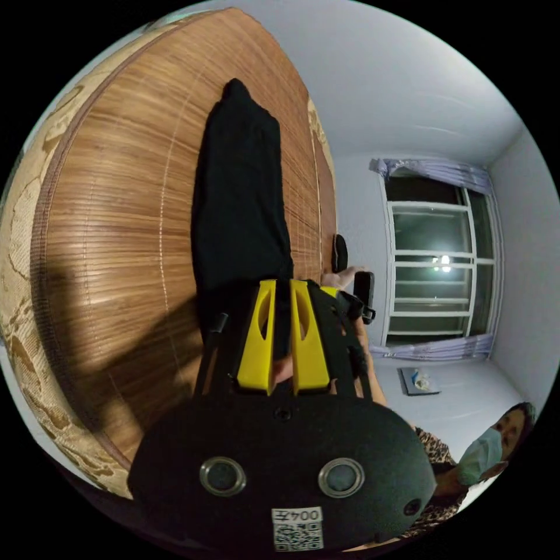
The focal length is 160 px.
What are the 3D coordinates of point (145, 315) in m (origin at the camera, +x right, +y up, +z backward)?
(-0.118, -0.026, -0.112)

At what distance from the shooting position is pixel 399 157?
1487mm

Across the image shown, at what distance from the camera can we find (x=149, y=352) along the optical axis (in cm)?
11.2

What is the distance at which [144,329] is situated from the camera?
11.1 cm

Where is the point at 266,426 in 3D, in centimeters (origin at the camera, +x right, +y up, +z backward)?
(-0.5, -4.6, -4.2)

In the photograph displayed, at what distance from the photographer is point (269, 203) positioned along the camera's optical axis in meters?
0.275

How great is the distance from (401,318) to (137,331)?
2.595m

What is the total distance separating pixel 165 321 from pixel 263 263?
176 mm

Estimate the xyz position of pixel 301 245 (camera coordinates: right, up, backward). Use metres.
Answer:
(0.061, 0.120, -0.493)

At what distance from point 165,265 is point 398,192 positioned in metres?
2.698

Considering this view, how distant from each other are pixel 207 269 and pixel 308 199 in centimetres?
50.7

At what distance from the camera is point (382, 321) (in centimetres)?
194.2

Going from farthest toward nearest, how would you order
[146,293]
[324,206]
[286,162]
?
[324,206], [286,162], [146,293]

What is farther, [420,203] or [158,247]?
[420,203]

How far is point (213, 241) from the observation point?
173 millimetres

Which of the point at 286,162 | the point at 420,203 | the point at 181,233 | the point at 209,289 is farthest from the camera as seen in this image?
the point at 420,203

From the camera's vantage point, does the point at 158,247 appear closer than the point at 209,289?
Yes

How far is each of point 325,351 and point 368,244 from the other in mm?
2236

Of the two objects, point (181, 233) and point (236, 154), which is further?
point (236, 154)

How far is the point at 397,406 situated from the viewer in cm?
115.8

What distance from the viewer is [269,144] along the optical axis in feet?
0.844

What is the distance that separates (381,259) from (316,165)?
1.663 m

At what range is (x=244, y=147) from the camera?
20.3 cm
